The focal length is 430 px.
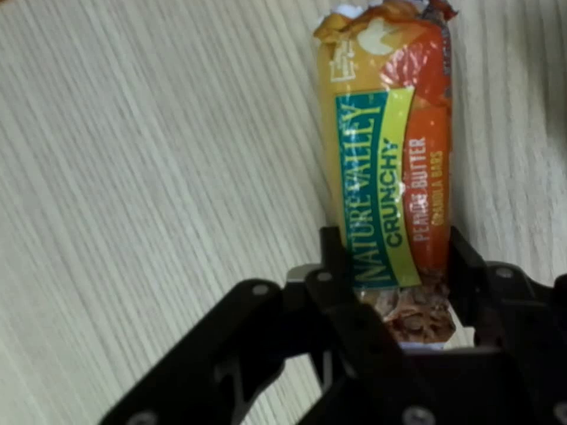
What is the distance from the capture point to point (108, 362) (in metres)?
0.200

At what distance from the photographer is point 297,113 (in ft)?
0.539

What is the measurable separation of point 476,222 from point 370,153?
6.3 centimetres

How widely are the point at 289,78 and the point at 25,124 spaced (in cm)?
10.6

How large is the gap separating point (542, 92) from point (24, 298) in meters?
0.227

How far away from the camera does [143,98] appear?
170mm

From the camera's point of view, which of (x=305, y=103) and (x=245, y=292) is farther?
(x=305, y=103)

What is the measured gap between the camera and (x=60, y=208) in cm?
18.5

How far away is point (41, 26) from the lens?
0.169 metres

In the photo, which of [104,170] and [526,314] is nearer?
[526,314]

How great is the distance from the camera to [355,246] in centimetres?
14.5

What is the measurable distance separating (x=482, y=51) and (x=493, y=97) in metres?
0.017

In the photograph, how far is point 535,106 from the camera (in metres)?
0.154

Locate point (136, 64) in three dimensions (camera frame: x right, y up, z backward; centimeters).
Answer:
(-5.5, 5.6, -16.8)

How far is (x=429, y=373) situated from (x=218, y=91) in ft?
0.407

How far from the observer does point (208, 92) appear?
16.7 cm

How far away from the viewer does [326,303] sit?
0.367ft

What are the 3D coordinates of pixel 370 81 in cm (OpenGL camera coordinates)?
(2.6, 3.9, -12.8)

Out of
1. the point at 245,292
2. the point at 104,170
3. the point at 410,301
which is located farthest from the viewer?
the point at 104,170

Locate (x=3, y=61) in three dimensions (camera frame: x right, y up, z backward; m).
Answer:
(-0.107, 0.058, -0.173)

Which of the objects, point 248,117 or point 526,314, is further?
point 248,117

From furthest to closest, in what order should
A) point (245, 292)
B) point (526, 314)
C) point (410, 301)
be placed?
point (410, 301)
point (245, 292)
point (526, 314)
